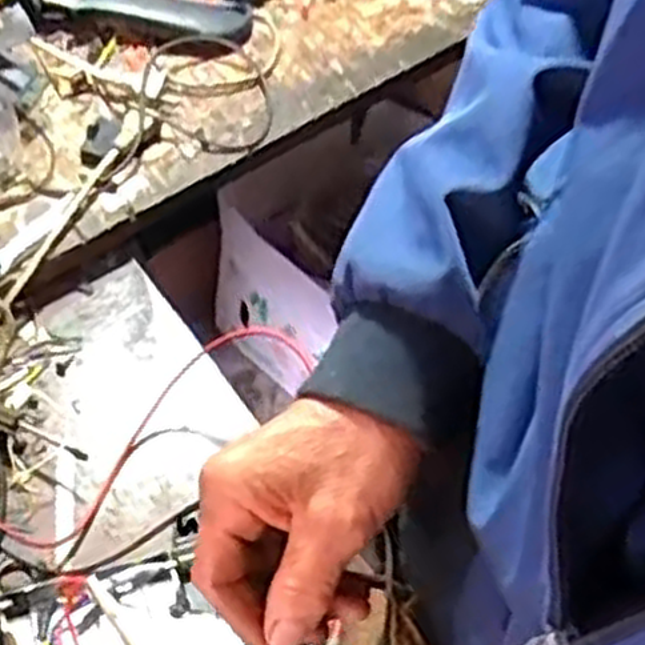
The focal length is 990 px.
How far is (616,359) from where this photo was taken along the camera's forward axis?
23.2cm

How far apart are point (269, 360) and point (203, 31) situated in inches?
33.20

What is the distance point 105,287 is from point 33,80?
157mm

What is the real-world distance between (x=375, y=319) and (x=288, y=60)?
43.8cm

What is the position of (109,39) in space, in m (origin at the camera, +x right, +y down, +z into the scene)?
(-0.166, -0.215, 0.788)

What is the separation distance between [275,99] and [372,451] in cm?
44.4

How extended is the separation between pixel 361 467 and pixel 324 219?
40.90 inches

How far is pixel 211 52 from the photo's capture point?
79.1cm

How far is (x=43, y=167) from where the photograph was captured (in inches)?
28.05

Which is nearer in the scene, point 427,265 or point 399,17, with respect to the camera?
point 427,265

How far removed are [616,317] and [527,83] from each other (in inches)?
8.08

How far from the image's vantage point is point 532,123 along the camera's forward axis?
0.416 m

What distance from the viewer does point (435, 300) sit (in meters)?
0.398

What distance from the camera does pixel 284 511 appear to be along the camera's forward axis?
0.399 meters

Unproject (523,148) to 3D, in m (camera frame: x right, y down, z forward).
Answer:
(0.073, -0.063, 0.414)

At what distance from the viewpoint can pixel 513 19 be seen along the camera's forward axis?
1.550 ft

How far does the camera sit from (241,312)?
4.982 ft

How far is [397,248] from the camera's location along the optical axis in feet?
1.379

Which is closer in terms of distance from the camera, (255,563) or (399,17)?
(255,563)

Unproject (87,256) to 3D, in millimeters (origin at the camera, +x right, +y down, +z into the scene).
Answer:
(-164, -46, 687)
